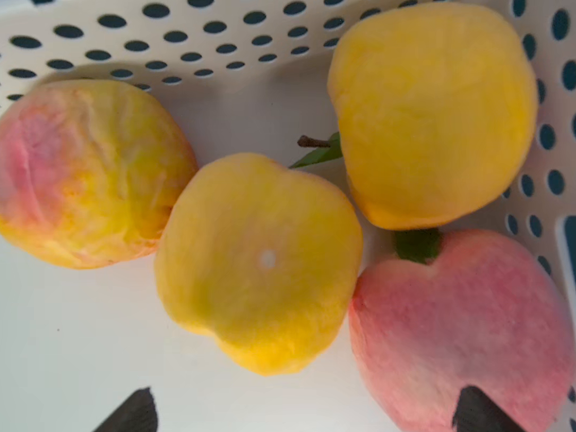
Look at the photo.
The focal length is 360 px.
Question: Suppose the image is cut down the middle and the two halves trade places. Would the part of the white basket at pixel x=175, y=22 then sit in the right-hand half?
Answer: yes

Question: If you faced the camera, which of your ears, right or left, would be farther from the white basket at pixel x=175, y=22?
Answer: left

